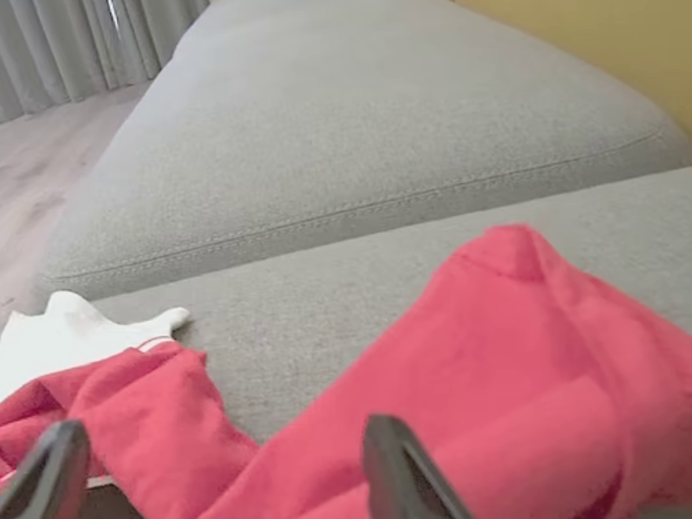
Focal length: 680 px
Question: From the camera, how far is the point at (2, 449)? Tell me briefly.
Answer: Estimated at 21.0cm.

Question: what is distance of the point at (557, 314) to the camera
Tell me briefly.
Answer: Close to 19.6cm.

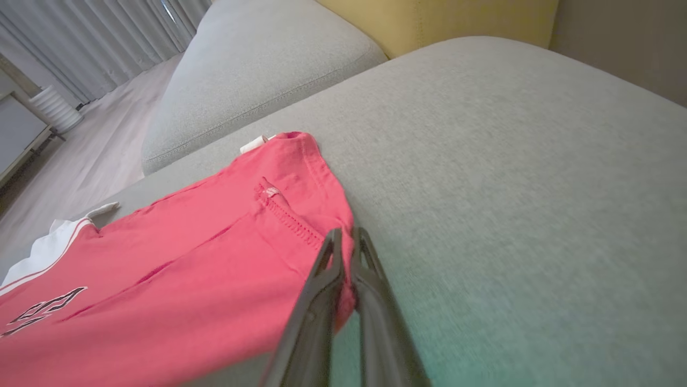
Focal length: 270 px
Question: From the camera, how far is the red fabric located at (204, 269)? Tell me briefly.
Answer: Estimated at 18.1cm.

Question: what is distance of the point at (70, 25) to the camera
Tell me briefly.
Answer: Close to 246.9cm.

